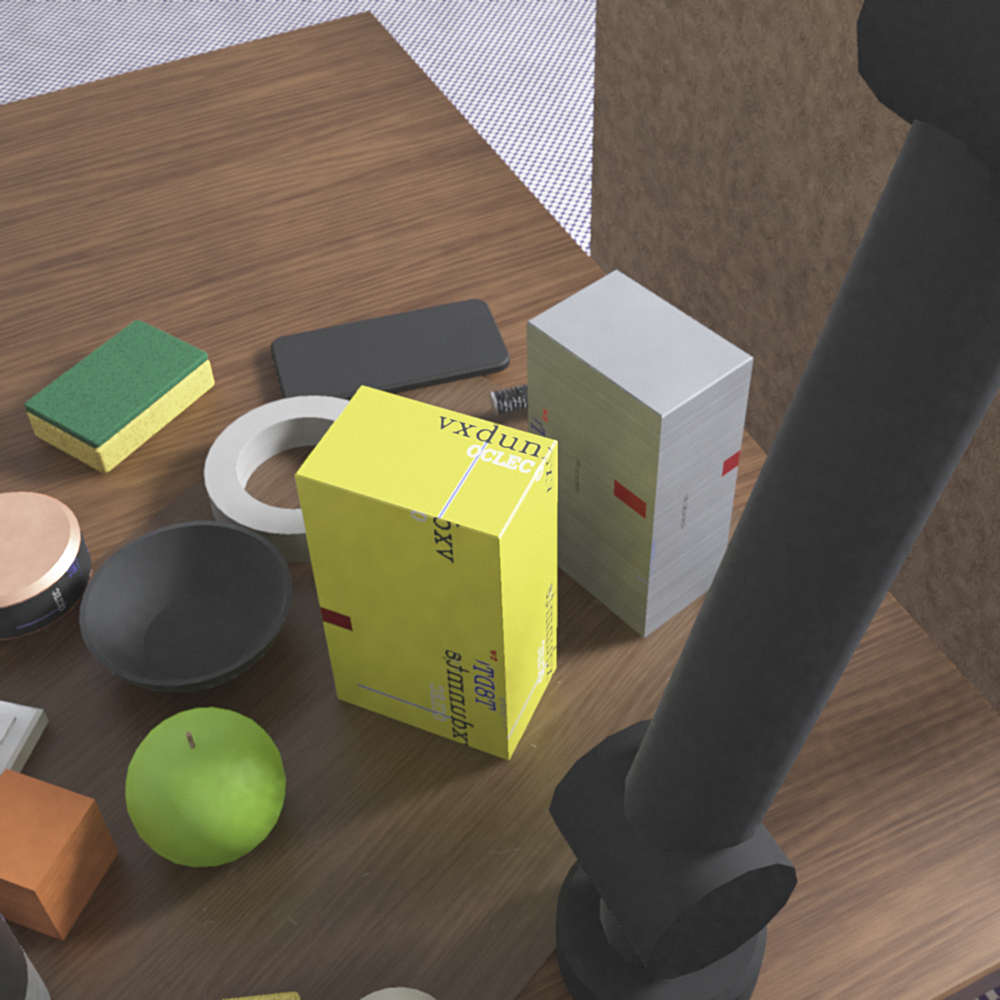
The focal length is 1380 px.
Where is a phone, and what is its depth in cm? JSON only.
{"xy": [392, 352], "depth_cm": 89.4}
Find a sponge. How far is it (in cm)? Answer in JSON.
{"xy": [120, 395], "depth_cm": 84.6}
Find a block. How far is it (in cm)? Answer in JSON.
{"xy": [49, 853], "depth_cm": 60.9}
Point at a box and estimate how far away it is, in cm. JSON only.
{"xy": [638, 444], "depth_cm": 64.8}
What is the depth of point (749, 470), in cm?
82.6
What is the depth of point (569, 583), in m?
0.768
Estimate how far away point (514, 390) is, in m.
0.848
